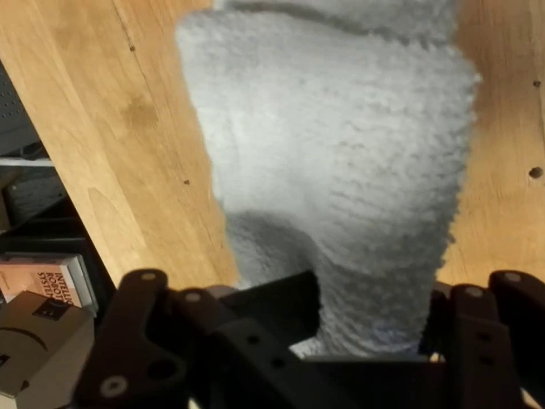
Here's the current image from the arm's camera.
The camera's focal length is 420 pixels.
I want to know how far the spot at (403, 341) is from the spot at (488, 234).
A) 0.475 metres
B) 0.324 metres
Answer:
B
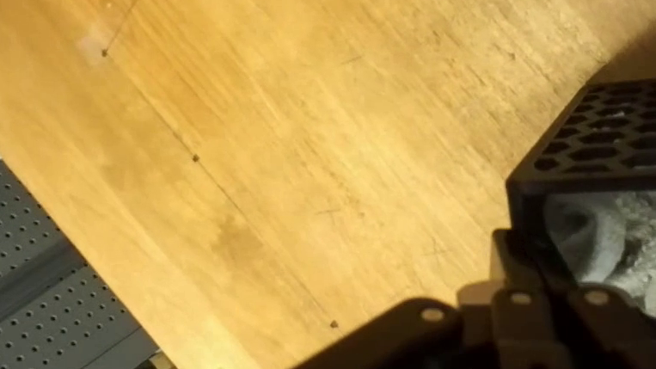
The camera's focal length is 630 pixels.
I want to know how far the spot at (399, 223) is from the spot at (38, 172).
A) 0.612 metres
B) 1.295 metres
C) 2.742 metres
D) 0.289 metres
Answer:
D
